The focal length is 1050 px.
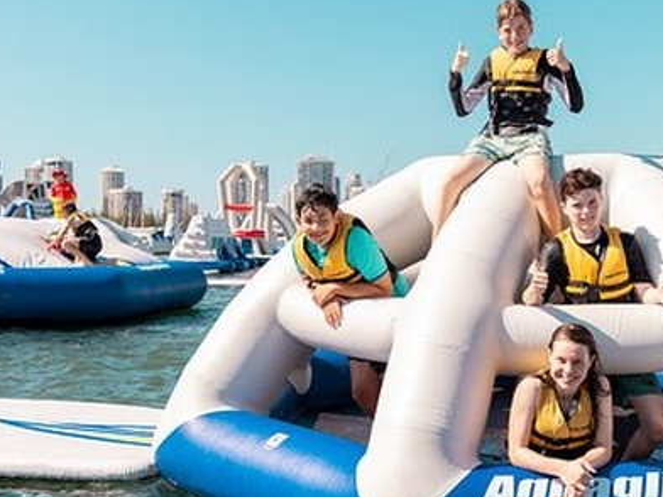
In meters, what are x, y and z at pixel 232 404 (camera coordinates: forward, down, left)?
(5.61, 0.83, 0.51)

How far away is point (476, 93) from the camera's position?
580cm

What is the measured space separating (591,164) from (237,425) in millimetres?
2290

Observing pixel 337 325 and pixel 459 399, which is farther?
pixel 337 325

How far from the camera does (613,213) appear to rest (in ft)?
17.3

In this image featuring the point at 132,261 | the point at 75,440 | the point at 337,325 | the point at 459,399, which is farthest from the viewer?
the point at 132,261

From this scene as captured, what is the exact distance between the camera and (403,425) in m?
4.29

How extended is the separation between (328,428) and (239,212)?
27088 mm

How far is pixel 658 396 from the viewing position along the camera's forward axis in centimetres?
487

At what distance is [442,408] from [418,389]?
0.42ft

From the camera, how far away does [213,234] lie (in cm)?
3177

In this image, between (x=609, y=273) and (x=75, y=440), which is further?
(x=75, y=440)

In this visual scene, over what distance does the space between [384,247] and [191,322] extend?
11450 millimetres

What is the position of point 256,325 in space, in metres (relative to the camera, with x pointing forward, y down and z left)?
(5.70, 0.41, 0.40)

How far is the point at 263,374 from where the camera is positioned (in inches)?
226

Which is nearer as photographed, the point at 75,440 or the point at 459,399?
the point at 459,399

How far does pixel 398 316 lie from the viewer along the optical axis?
192 inches

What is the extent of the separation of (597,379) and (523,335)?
0.40 meters

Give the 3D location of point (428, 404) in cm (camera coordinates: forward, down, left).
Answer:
(432, 65, -40)

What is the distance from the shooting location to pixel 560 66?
547cm

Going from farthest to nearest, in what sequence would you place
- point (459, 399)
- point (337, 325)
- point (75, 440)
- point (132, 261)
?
point (132, 261), point (75, 440), point (337, 325), point (459, 399)

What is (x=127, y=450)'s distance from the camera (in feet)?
20.4

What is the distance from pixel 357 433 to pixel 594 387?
2.02 meters
